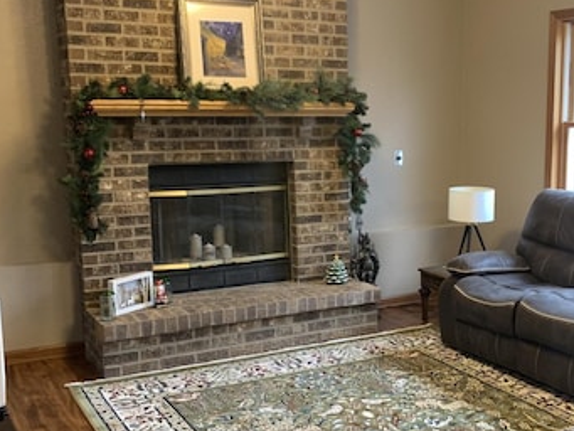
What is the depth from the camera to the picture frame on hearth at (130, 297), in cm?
485.5
